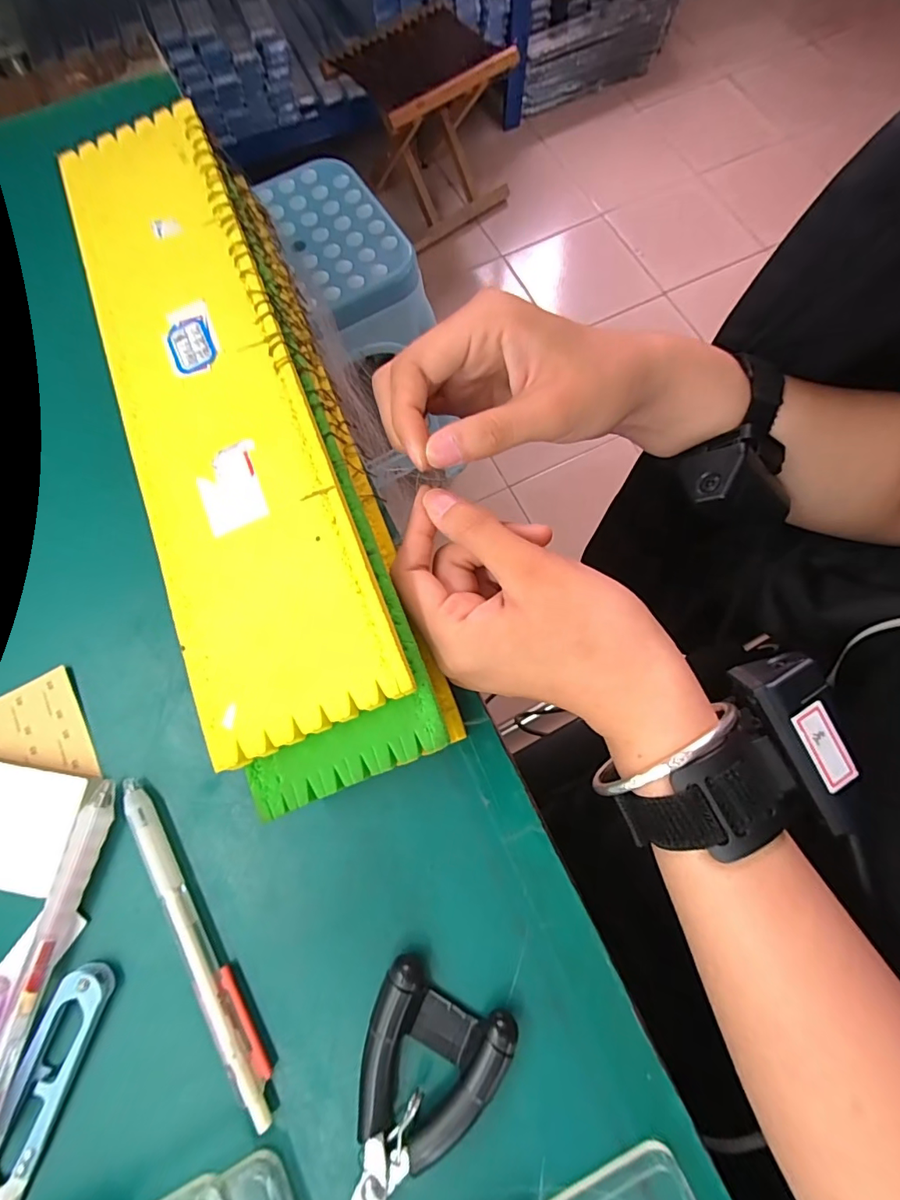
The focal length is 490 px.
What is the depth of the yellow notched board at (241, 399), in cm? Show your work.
Edge pixels: (93, 141), (317, 732)
Real span across the line of sight ≈ 29.0 cm
Span in the image = √((317 - 93)² + (732 - 141)²) = 632 px
Distance from the camera = focal length · real span / span in the image = 490 · 29.0 / 632 = 22.5 cm
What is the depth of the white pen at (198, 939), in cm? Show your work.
Edge pixels: (128, 780), (267, 1131)
Real span across the line of sight ≈ 15.8 cm
Span in the image = √((267 - 128)² + (1131 - 780)²) = 378 px
Distance from the camera = focal length · real span / span in the image = 490 · 15.8 / 378 = 20.5 cm
